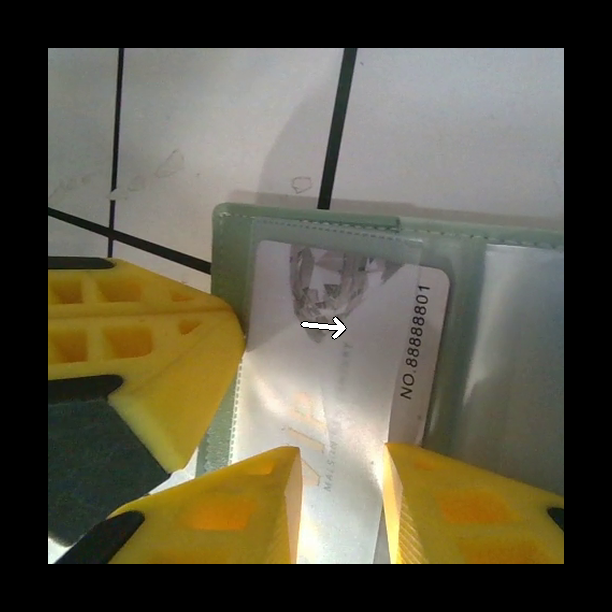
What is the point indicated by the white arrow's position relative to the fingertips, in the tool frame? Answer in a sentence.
In gripper coordinates, the offset from the fingertips to the point indicated by the white arrow is 0.001m right, 0.023m up and 0.021m forward.

